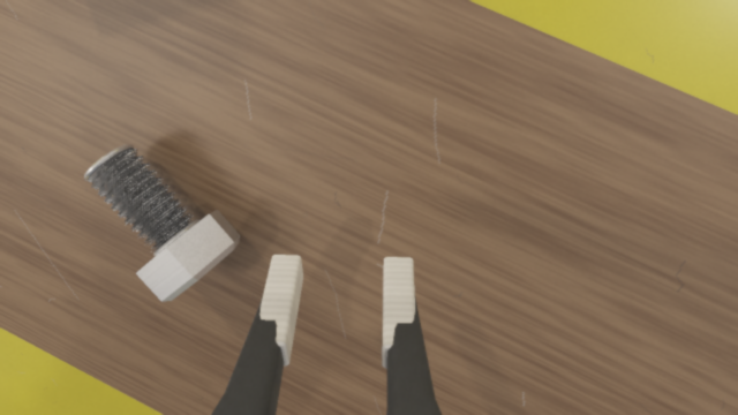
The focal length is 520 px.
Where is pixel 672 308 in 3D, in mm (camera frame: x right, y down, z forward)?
(94, 31, 161)

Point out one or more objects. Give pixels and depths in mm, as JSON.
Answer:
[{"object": "bolt", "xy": [162, 223], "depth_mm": 178}]

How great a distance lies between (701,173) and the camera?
0.144 metres

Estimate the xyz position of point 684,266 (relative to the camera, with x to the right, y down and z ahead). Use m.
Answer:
(0.094, 0.018, 0.156)

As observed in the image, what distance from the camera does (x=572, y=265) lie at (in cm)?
16.5

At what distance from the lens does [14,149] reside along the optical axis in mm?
210

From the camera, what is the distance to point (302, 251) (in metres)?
0.191

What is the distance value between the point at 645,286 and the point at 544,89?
6.9 cm

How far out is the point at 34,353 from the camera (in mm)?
260

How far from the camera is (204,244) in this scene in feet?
0.568

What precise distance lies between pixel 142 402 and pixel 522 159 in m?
0.211

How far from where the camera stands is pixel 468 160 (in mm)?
161

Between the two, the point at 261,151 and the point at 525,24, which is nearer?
the point at 525,24

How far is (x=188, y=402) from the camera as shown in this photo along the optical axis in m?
0.242

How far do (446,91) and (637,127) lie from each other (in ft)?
0.175

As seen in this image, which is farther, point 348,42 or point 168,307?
point 168,307

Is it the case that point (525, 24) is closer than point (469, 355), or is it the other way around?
point (525, 24)

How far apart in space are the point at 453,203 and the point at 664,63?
0.069 metres
